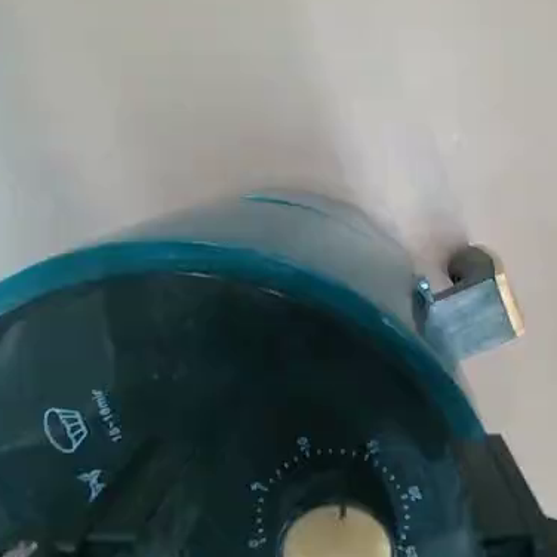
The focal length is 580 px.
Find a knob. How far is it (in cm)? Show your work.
Position in the image: (339, 553)
Edge pixels: (282, 553), (391, 553)
Apparent span = 391 − 282 = 109 px
Real span ≈ 3.1 cm
Depth = focal length × real span / apparent span = 580 × 3.1 / 109 = 16.5 cm
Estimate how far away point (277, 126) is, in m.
0.413
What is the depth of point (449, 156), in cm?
41.8
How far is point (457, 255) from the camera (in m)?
0.429
